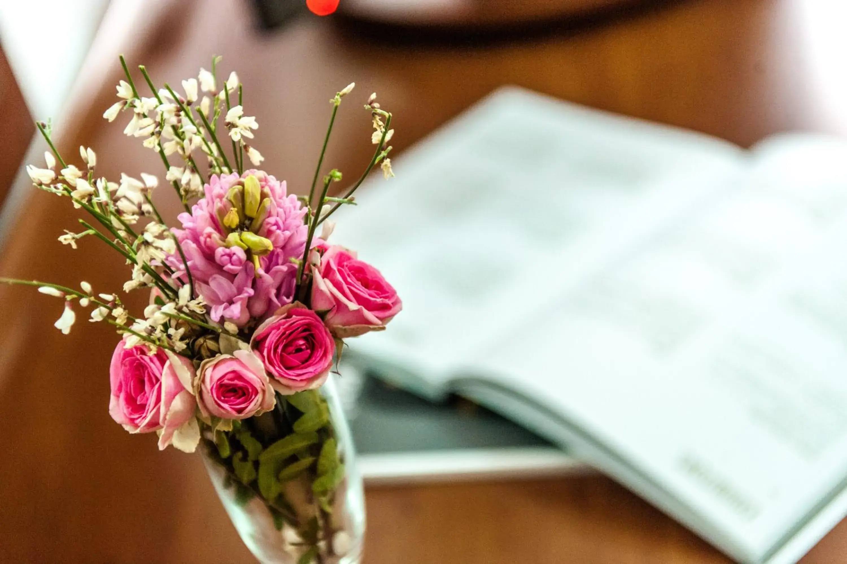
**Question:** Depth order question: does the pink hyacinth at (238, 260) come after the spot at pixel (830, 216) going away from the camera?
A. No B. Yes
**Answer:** A

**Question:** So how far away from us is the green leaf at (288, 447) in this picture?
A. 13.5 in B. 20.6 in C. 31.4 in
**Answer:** B

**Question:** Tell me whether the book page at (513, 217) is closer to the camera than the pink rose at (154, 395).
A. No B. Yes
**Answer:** A

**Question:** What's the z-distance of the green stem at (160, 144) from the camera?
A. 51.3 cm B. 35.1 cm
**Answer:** A

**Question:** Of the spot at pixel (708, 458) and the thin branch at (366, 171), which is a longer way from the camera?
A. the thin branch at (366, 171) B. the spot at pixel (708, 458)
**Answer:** B

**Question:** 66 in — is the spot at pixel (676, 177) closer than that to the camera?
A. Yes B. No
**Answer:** A

